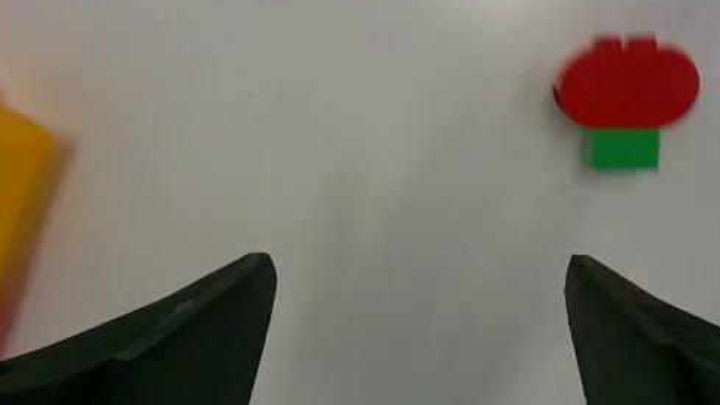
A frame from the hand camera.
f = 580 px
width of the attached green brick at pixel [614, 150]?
1.9 centimetres

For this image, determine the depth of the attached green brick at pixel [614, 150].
27.4 centimetres

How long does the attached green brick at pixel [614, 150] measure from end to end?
3.4 centimetres

